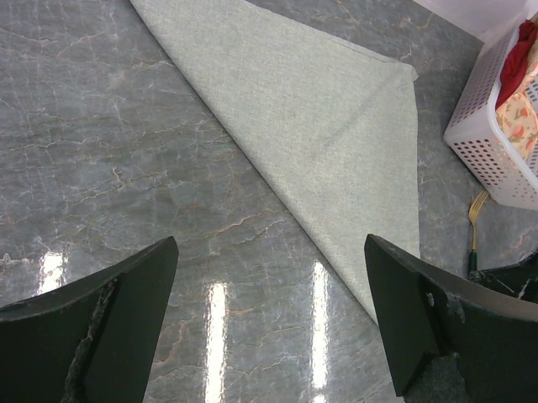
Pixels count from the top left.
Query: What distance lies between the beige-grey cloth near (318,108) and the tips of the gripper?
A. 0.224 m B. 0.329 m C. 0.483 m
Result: B
